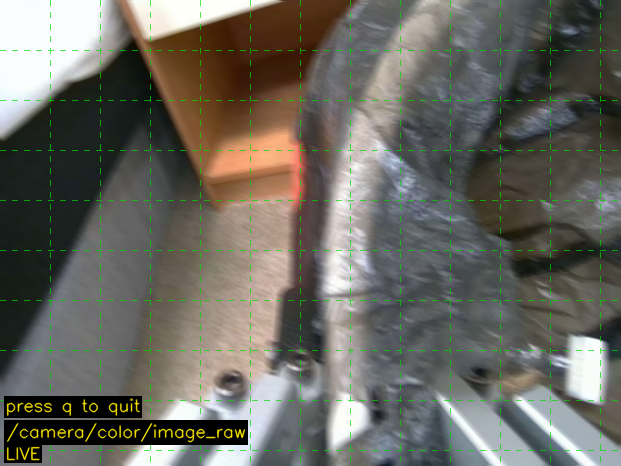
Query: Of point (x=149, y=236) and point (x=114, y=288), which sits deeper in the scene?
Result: point (x=149, y=236)
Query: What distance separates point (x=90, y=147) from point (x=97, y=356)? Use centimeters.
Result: 22.4 centimetres
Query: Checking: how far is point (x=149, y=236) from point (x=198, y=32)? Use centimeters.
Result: 29.6 centimetres
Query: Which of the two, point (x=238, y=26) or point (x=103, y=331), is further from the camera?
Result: point (x=238, y=26)
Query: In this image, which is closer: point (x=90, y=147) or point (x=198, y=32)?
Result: point (x=90, y=147)
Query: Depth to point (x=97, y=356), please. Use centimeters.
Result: 50.8 centimetres
